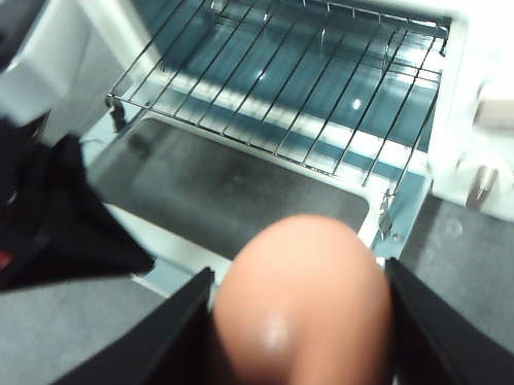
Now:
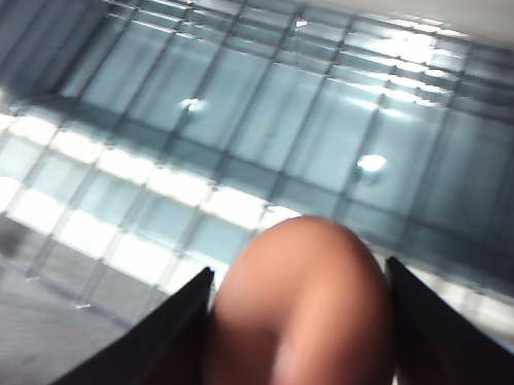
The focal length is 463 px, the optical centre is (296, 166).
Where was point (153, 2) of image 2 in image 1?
[241, 20]
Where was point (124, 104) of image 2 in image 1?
[223, 72]
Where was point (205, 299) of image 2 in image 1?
on the gripper
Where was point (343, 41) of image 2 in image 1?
[346, 46]
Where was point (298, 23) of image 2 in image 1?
[322, 36]
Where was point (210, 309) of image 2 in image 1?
on the gripper
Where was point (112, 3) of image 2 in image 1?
[218, 19]
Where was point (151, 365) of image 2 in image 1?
on the gripper
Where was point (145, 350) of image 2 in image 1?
on the gripper
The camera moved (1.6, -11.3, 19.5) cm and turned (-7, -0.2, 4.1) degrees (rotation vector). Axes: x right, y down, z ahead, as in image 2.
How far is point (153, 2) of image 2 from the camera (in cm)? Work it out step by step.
In image 1: (241, 20)
Lens distortion: small
Corrected for the turn = (241, 20) rotated by (7, 0.2, -4.1) degrees = (227, -40)
Shift in x = 227 − 153 = 74 px
Pixels from centre = 227 − 296 = -69 px
Depth = (focal length × move right − pixels from centre × move ahead) ÷ shift = (463 × 1.6 − (-69) × 19.5) ÷ 74 = (740.8 − (-1345.5)) ÷ 74 = 2086.3 ÷ 74 = 28.2 cm
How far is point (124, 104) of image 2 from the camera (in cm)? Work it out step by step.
In image 1: (223, 72)
Lens distortion: small
Corrected for the turn = (223, 72) rotated by (7, 0.2, -4.1) degrees = (214, 17)
Shift in x = 214 − 124 = 90 px
Pixels from centre = 214 − 296 = -82 px
Depth = (focal length × move right − pixels from centre × move ahead) ÷ shift = (463 × 1.6 − (-82) × 19.5) ÷ 90 = (740.8 − (-1599)) ÷ 90 = 2339.8 ÷ 90 = 26.0 cm
